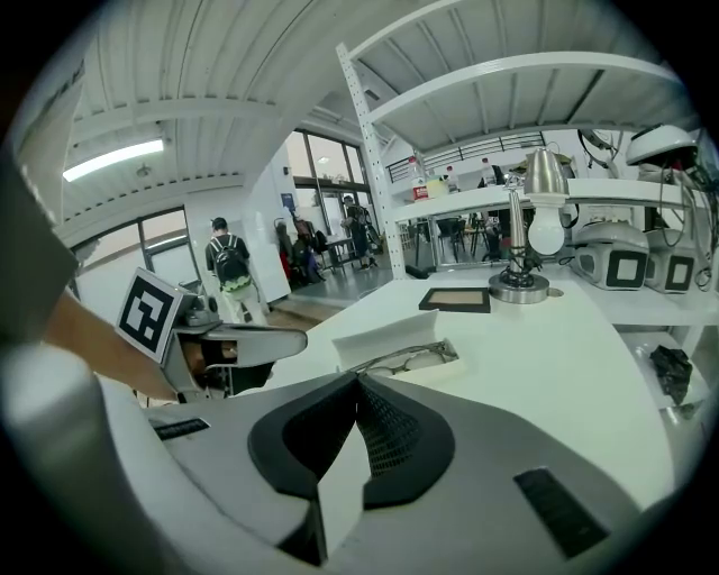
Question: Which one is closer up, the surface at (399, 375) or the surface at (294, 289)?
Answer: For the surface at (399, 375) versus the surface at (294, 289), closer to the camera is the surface at (399, 375).

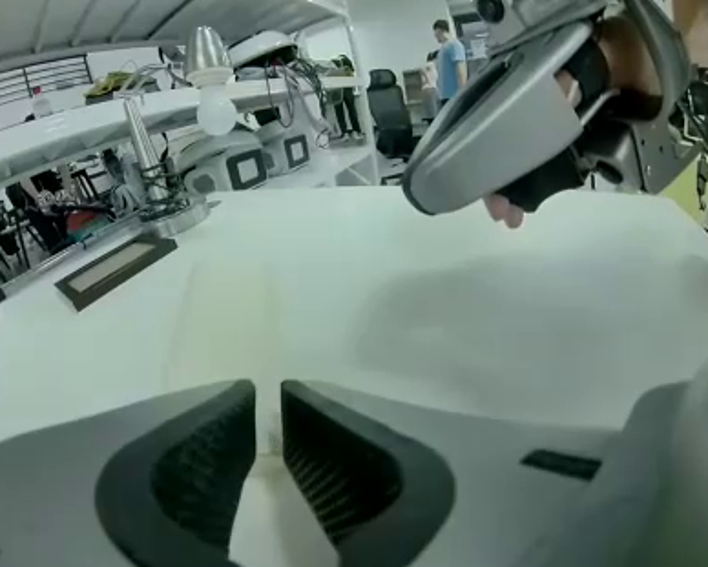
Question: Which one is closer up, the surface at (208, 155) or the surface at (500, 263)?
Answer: For the surface at (208, 155) versus the surface at (500, 263), closer to the camera is the surface at (500, 263).

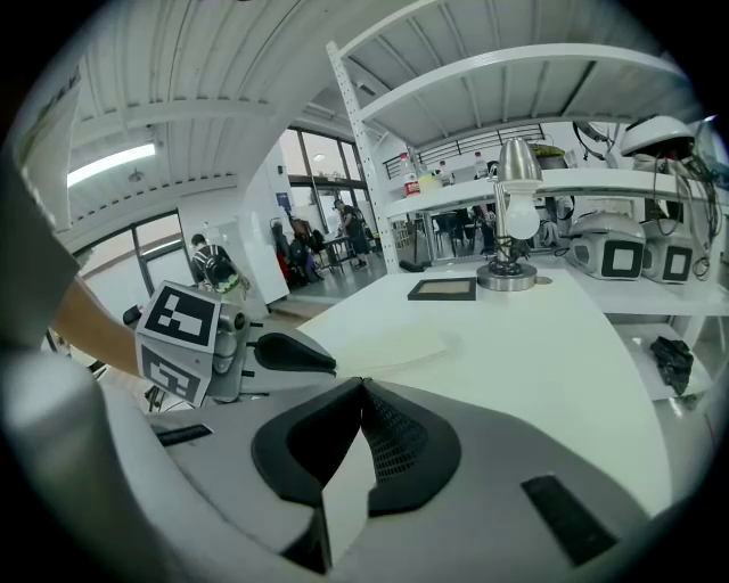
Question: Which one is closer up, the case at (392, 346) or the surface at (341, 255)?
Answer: For the case at (392, 346) versus the surface at (341, 255), closer to the camera is the case at (392, 346).

